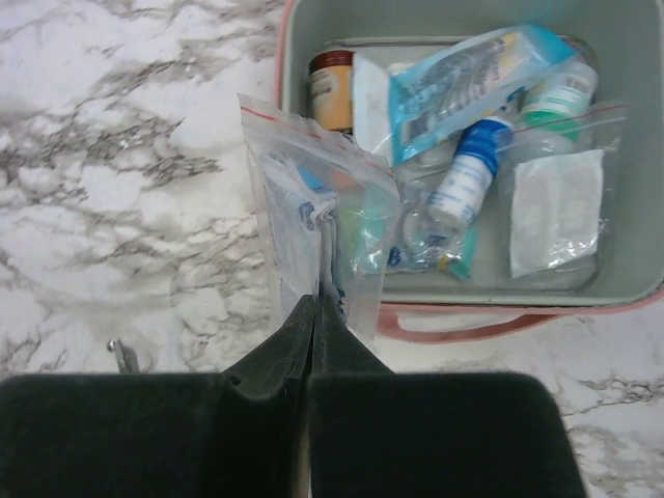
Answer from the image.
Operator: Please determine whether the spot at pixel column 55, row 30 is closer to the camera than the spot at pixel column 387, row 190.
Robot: no
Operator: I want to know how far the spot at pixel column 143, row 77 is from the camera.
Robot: It's about 14.1 inches away.
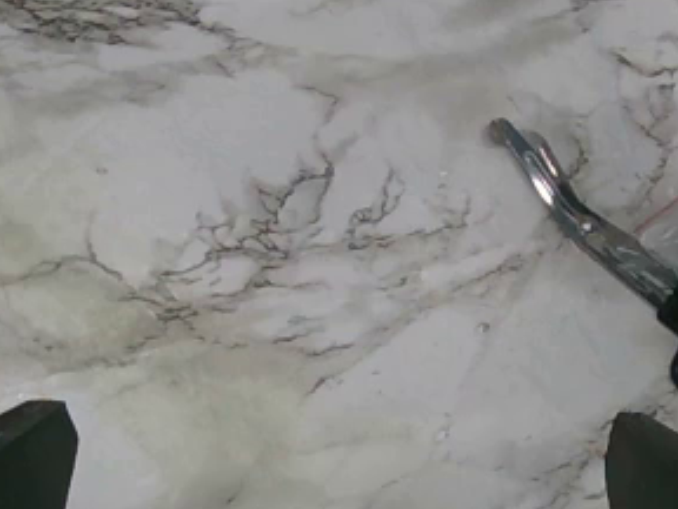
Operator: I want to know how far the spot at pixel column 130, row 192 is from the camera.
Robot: It's about 13.7 inches away.
